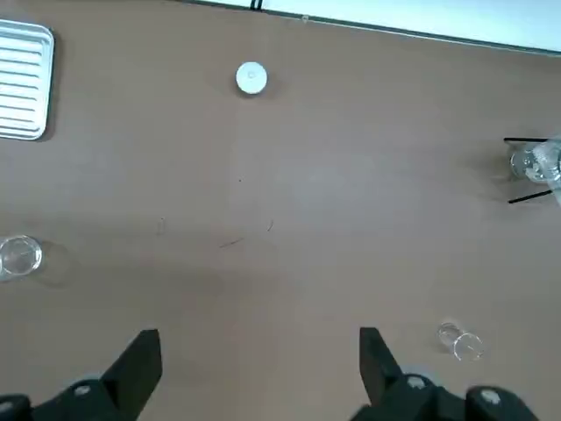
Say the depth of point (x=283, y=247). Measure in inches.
Depth: 24in.

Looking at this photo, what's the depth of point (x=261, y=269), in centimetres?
About 62cm from the camera.

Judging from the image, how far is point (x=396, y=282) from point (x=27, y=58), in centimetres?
Just about 77cm.

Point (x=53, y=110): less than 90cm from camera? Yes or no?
Yes

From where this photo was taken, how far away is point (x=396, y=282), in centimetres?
It's roughly 62cm from the lens.

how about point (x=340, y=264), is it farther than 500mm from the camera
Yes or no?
Yes

